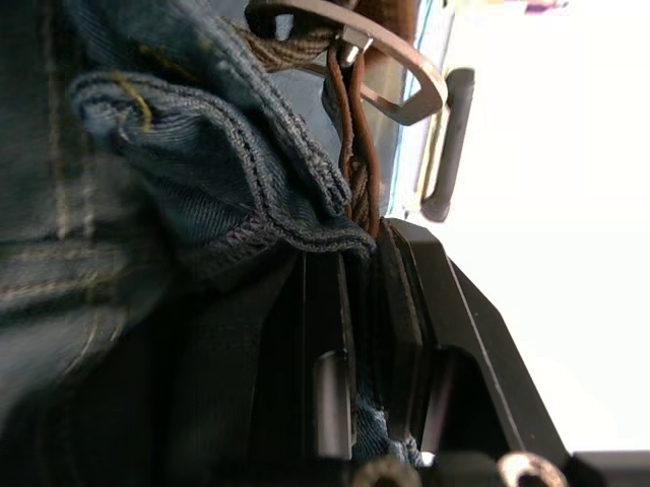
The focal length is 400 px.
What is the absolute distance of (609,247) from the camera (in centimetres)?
61.4

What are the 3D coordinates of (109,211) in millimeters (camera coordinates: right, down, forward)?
(-46, -6, 84)

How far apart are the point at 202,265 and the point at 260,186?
0.092 ft

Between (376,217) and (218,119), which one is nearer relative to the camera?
(218,119)

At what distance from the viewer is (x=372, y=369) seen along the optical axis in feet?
0.242

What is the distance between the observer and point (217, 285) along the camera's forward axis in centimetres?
9.0

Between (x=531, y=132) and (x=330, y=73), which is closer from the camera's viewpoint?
(x=330, y=73)

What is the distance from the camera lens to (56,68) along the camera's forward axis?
7.1 cm

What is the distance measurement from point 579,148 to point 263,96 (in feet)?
2.347

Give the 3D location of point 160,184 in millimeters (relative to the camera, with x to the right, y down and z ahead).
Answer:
(-33, -11, 80)

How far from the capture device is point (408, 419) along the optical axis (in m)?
0.067

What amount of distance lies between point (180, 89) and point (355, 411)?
2.28 inches

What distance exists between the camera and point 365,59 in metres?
0.089

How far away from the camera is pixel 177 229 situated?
87 mm

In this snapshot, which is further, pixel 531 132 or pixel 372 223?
pixel 531 132

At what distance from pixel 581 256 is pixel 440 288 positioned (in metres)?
0.678

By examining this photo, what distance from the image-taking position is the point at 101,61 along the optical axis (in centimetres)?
6.6
